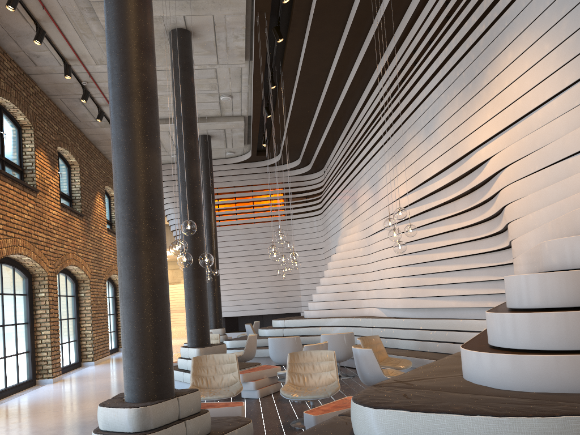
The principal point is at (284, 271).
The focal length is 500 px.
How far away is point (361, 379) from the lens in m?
5.92

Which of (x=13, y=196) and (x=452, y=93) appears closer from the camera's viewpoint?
(x=452, y=93)

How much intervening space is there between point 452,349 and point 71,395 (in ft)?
20.6

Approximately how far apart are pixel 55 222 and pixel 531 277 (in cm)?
1053

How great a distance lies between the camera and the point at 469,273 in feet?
22.7

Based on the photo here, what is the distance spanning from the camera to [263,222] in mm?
16655

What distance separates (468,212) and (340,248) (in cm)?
523

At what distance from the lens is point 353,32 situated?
8.06m

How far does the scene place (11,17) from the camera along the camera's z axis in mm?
7926

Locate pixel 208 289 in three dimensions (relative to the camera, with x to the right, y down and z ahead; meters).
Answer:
(-2.05, 0.48, 13.48)

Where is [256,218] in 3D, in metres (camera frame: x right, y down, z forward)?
(-0.92, -1.74, 16.48)

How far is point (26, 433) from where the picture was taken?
5.99m

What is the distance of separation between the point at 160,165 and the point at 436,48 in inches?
165

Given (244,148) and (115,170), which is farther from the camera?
(244,148)

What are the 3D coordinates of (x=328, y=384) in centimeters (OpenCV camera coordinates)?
(51, 128, 566)

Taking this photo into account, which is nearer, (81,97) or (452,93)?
(452,93)

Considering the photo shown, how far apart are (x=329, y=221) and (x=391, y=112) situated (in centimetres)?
613

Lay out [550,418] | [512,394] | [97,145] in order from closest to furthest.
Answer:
[550,418]
[512,394]
[97,145]

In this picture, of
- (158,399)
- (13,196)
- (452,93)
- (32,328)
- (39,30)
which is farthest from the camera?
(32,328)

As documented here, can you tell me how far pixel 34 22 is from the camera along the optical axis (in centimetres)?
804

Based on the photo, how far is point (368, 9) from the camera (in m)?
7.42

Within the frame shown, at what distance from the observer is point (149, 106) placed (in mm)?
3852

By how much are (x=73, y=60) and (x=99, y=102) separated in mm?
1993
